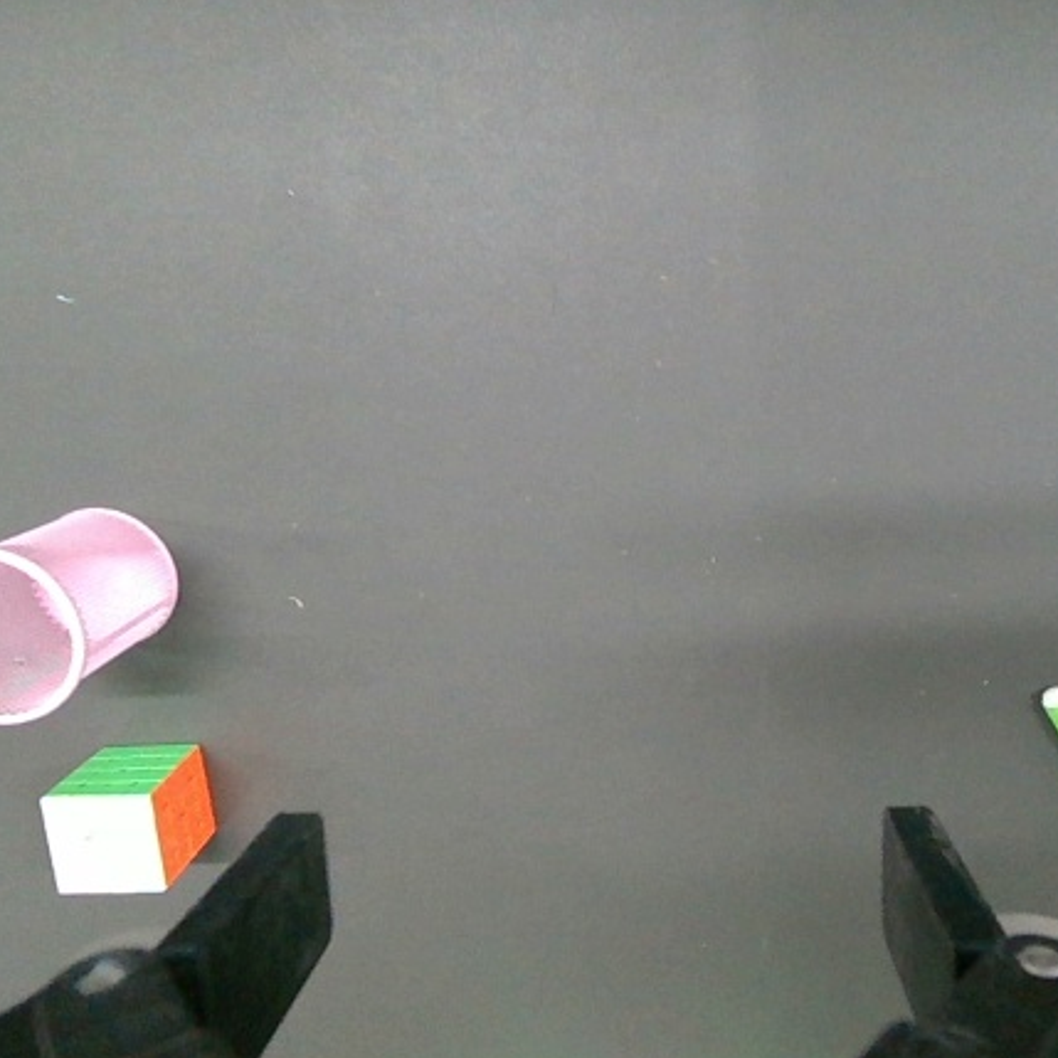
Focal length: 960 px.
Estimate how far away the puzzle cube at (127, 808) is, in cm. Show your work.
Physical size: about 8.5 cm
Edge pixels: (121, 746), (136, 893)
Size in the image = sqrt((136 - 121)^2 + (893 - 746)^2) = 148 px
Distance from the camera = focal length * physical size / size in the image = 960 * 8.5 / 148 = 55.1 cm
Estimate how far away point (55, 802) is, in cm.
51.6
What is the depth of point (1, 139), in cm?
49.5
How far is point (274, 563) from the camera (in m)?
0.544
